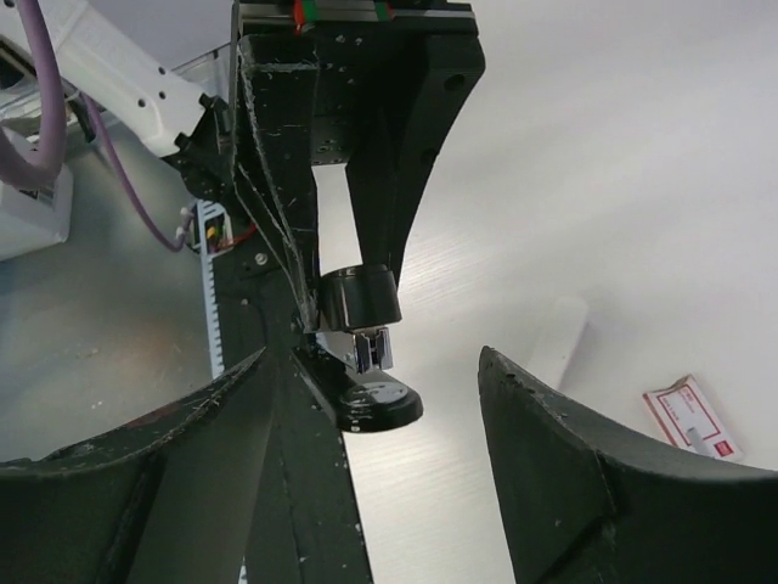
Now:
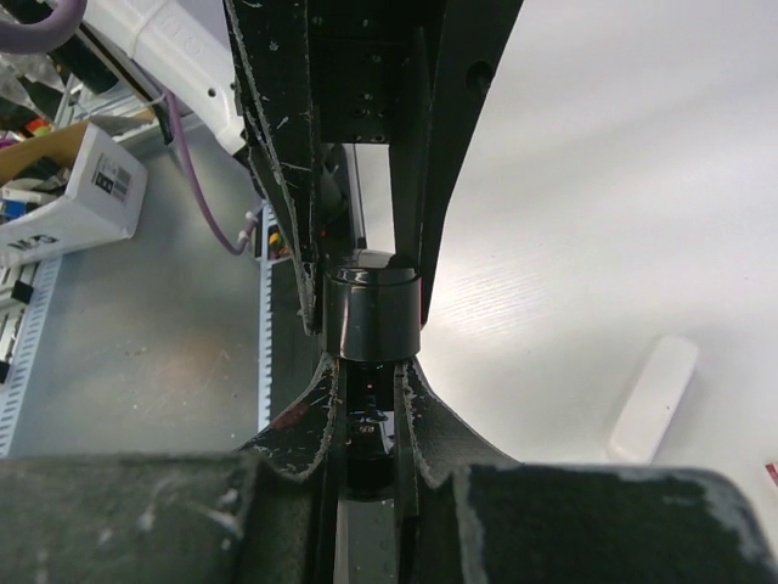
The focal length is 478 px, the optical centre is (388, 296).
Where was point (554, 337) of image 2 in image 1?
[474, 304]
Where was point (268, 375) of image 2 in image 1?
[220, 363]
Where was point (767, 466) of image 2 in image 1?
[643, 395]
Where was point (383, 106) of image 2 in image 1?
moved
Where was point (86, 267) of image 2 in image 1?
[21, 274]
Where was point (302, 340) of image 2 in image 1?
[248, 328]
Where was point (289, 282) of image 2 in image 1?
[232, 274]
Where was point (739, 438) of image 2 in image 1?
[623, 374]
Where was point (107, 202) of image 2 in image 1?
[35, 208]
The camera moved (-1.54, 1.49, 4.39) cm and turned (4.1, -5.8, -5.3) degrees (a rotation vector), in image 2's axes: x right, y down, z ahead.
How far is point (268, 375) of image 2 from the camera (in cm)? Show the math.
Match in image 1: (220, 363)
Lens distortion: small
Corrected for the turn = (220, 363) rotated by (-4.1, 5.8, 5.3) degrees = (264, 382)
Shift in y = 382 − 375 = 7 px, too small to triangulate
Estimated depth ≈ 48.5 cm
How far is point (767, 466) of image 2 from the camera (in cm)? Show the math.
Match in image 1: (643, 395)
Lens distortion: small
Corrected for the turn = (643, 395) rotated by (-4.1, 5.8, 5.3) degrees = (702, 466)
Shift in x = 702 − 767 = -65 px
Pixels from centre = 702 − 388 = 314 px
Depth = (focal length × move right − pixels from centre × move ahead) / shift = (478 × (-1.54) − 314 × 4.39) / (-65) = (-736.12 − 1378.46) / (-65) = -2114.58 / (-65) = 32.5 cm
